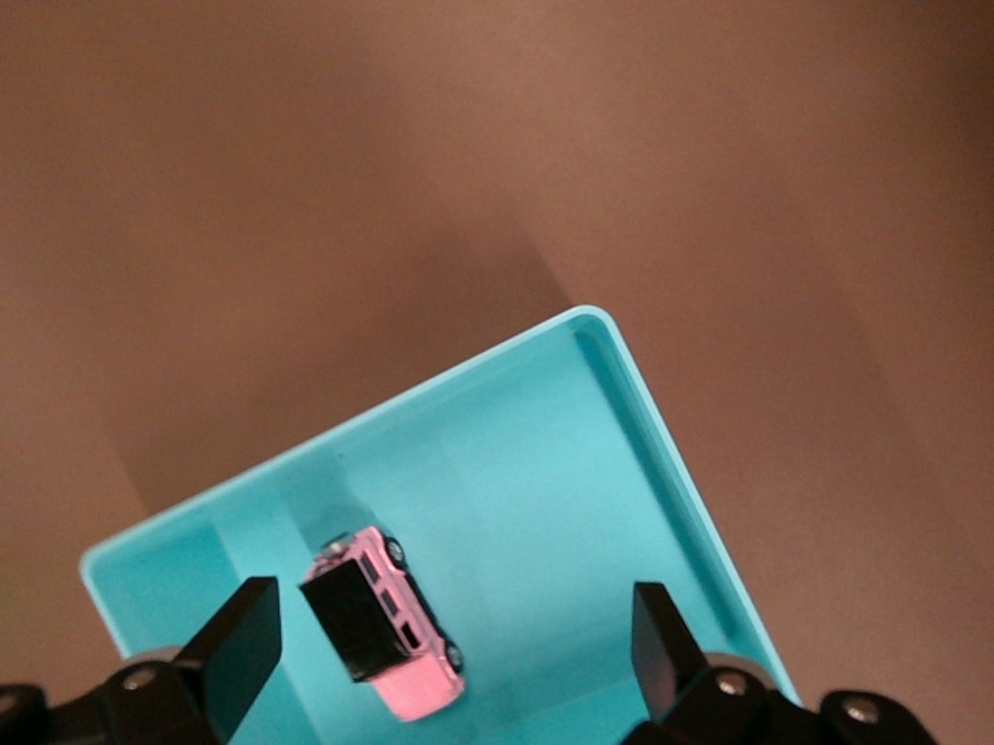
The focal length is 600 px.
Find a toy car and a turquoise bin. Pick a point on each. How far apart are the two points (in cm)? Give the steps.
Toy car: at (364, 596), depth: about 35.7 cm
Turquoise bin: at (525, 474), depth: about 39.1 cm
Difference in the image plane: about 11.9 cm
Depth difference = 39.1 - 35.7 = 3.4 cm
Distance = sqrt(difference in the image plane^2 + depth difference^2) = sqrt(11.9^2 + 3.4^2) = 12.4 cm
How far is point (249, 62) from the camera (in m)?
0.398
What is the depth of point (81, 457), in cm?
43.7
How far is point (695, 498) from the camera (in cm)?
28.2
